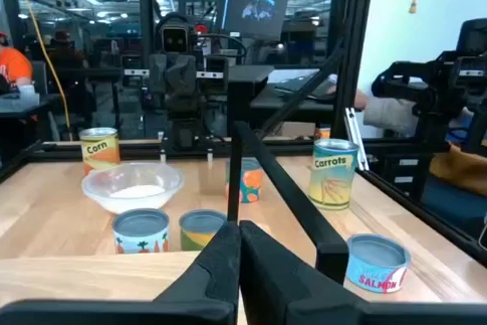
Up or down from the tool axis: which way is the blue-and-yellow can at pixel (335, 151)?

down

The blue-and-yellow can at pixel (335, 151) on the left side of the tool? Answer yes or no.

no

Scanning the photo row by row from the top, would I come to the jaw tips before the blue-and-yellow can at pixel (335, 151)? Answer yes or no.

no

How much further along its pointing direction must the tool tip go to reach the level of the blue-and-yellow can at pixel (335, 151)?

36.7 centimeters

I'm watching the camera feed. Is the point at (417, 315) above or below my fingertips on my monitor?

below

